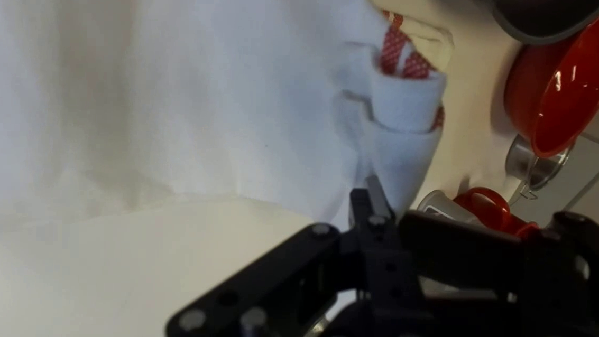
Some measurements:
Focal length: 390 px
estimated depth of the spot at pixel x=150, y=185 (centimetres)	22.8
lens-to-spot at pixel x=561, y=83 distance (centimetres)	46.0
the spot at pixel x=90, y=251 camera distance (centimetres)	22.6
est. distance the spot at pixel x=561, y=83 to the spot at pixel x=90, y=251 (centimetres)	51.6
